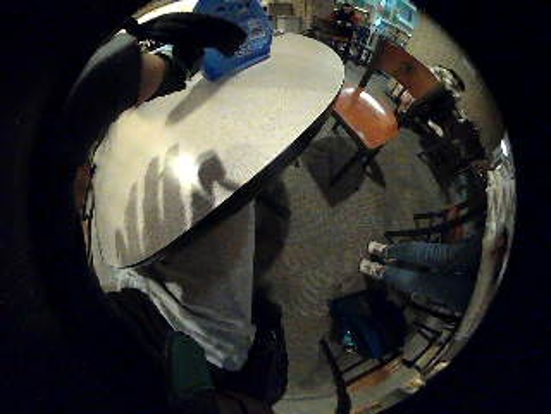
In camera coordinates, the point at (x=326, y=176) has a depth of 47.6 inches.
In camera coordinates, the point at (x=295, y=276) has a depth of 41.9 inches.
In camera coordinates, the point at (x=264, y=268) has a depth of 41.0 inches.
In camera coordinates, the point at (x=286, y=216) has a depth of 43.6 inches.
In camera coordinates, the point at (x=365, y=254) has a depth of 45.3 inches.
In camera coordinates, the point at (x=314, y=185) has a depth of 46.7 inches.
